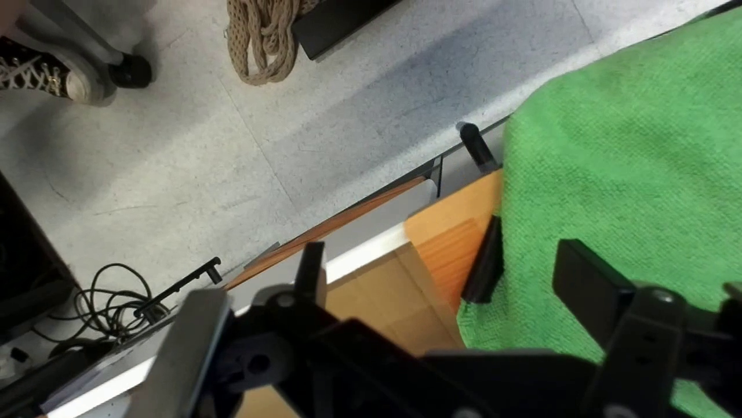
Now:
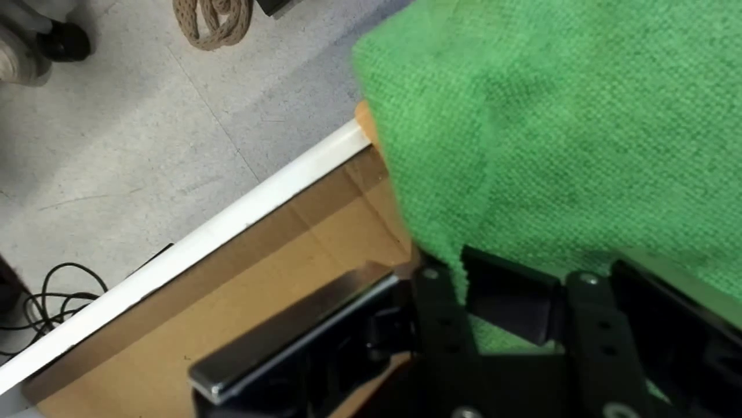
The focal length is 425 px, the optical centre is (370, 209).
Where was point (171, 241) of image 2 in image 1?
[214, 253]
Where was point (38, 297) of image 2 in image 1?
[87, 292]
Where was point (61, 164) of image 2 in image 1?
[117, 176]
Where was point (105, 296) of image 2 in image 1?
hidden
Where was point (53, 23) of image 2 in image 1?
[124, 56]
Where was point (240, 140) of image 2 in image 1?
[278, 165]
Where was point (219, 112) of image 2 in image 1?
[261, 140]
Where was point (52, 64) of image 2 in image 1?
[117, 88]
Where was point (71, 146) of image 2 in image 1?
[127, 160]
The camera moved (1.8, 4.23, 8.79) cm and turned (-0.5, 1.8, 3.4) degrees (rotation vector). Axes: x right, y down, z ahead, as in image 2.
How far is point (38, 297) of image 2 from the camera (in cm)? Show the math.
Match in image 1: (87, 292)
Lens distortion: small
Corrected for the turn = (87, 292) rotated by (0.5, -1.8, -3.4) degrees = (73, 307)
Parallax in x = 73 - 38 = 35 px
Pixels from centre = 73 - 370 = -297 px
Depth = (focal length · move right - pixels from centre · move ahead) / parallax = (425 · 1.8 - (-297) · 8.79) / 35 = (765 - (-2610.63)) / 35 = 3375.63 / 35 = 96.4 cm
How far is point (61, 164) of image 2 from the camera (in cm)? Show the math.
Match in image 1: (117, 176)
Lens distortion: small
Corrected for the turn = (117, 176) rotated by (0.5, -1.8, -3.4) degrees = (97, 187)
Parallax in x = 97 - 61 = 36 px
Pixels from centre = 97 - 370 = -273 px
Depth = (focal length · move right - pixels from centre · move ahead) / parallax = (425 · 1.8 - (-273) · 8.79) / 36 = (765 - (-2399.67)) / 36 = 3164.67 / 36 = 87.9 cm
